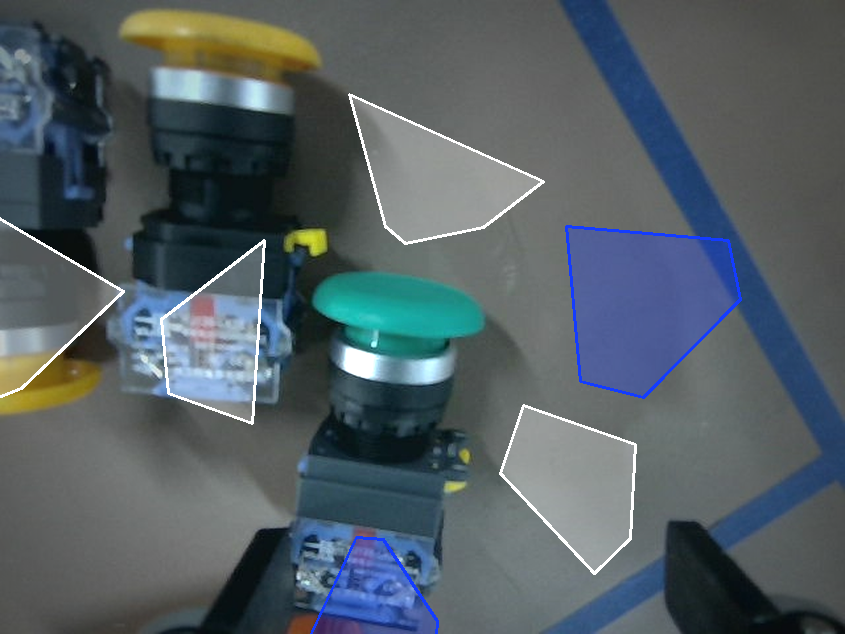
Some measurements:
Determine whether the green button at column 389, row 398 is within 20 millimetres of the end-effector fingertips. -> No
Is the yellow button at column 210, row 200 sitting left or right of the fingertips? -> Left
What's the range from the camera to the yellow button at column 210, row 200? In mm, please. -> 125 millimetres
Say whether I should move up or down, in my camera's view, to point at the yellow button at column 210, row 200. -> Up
